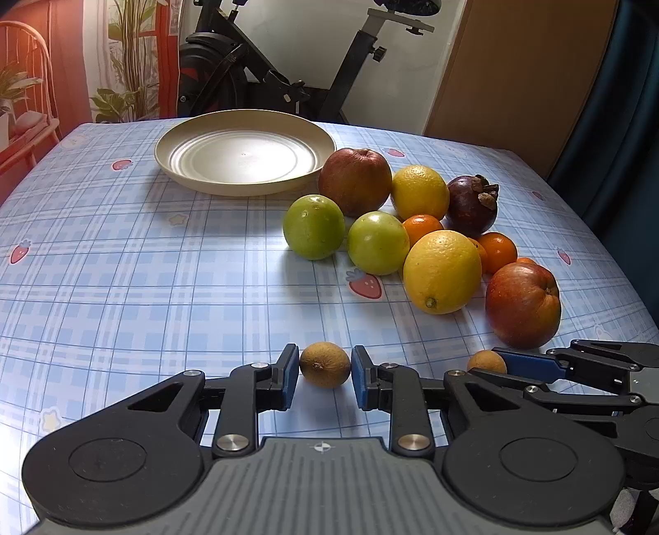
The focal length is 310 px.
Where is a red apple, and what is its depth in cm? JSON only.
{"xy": [355, 177], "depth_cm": 24.1}
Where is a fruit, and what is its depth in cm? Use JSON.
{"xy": [442, 266], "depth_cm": 18.0}
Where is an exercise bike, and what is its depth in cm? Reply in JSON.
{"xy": [216, 56], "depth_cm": 84.6}
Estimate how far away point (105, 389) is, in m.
0.139
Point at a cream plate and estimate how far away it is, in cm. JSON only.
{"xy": [237, 153], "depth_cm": 31.5}
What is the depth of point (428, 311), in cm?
19.4
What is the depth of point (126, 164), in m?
0.287
